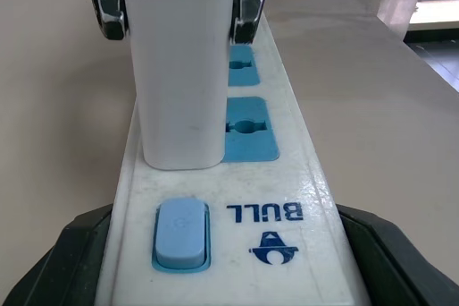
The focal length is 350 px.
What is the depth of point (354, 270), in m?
0.07
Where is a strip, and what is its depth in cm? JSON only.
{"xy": [230, 268], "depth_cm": 7.6}
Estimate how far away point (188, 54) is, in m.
0.07
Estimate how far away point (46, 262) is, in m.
0.07
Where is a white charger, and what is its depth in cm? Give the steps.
Position in the image: (180, 73)
Edge pixels: (134, 72), (228, 72)
Size in the image = 228 - 134 = 94 px
Real size ≈ 2.2 cm
Distance = focal length * real size / size in the image = 350 * 2.2 / 94 = 8.2 cm
